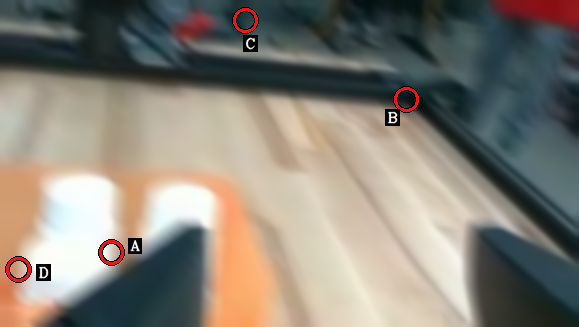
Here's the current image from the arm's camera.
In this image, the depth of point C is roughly 158.9 in.
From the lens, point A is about 11.9 in away.
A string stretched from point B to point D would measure 21.6 in.
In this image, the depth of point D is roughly 15.3 in.
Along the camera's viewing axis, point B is 32.7 in out.
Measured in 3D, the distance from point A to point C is 151.3 in.
